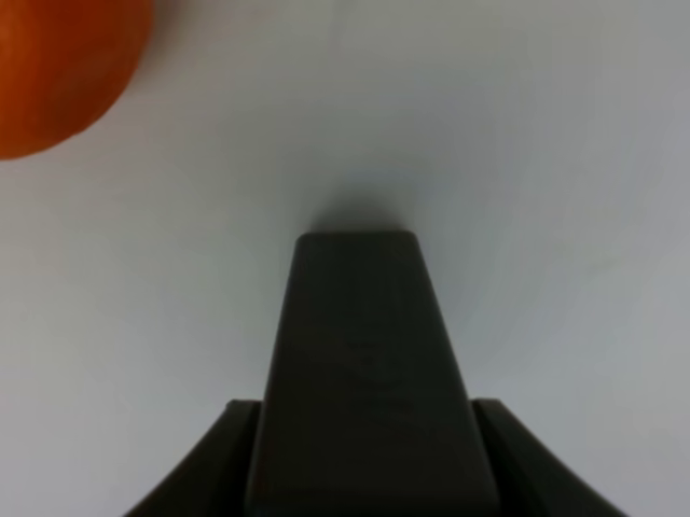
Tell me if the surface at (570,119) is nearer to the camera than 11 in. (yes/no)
Yes.
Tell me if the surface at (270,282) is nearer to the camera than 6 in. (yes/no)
No.
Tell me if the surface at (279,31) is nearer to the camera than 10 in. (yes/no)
Yes.
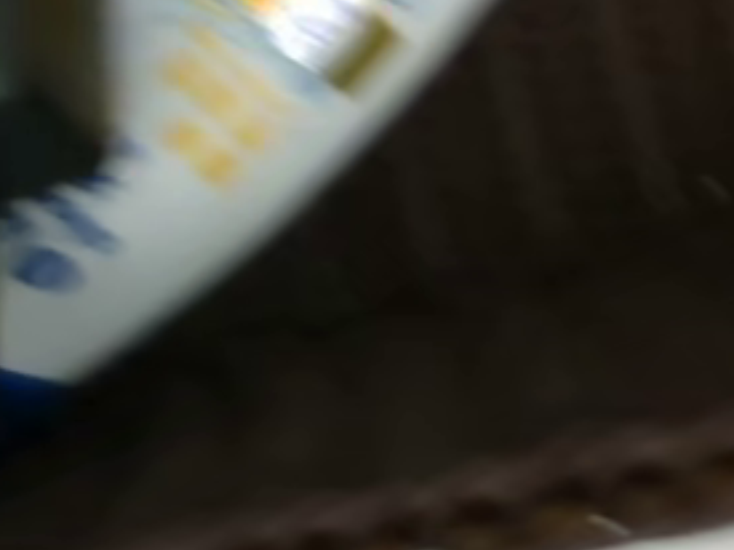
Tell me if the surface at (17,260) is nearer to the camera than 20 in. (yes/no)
Yes.
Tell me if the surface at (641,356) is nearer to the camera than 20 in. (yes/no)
Yes.
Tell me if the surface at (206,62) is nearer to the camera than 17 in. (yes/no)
Yes.
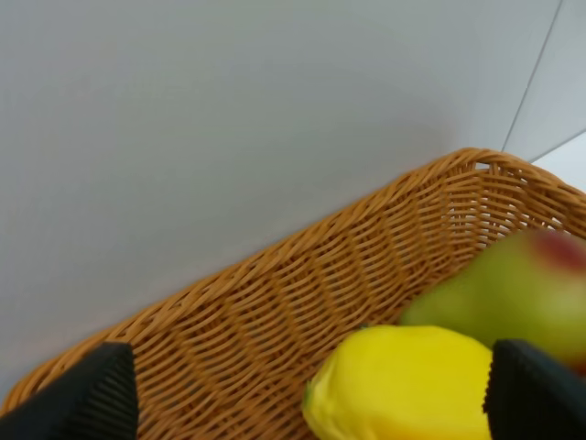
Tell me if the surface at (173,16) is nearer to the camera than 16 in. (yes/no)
Yes.
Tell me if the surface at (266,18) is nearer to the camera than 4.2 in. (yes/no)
No.
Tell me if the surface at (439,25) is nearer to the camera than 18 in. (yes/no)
Yes.
